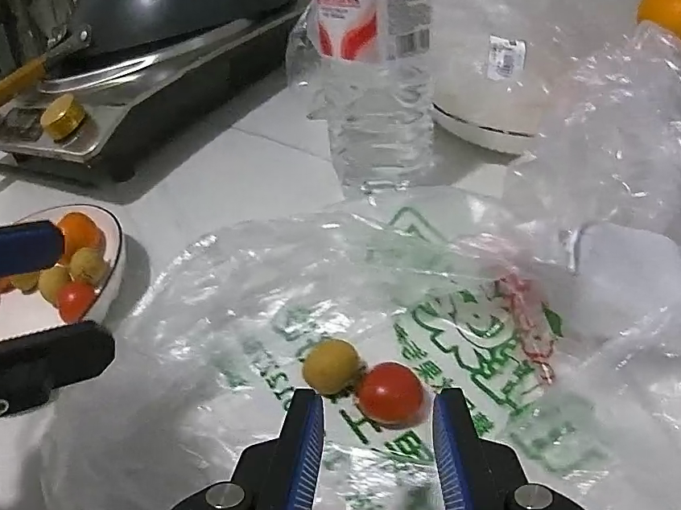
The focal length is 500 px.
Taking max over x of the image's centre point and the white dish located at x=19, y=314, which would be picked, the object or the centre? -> the centre
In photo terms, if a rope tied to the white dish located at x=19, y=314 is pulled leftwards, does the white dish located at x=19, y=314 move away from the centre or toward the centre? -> away from the centre
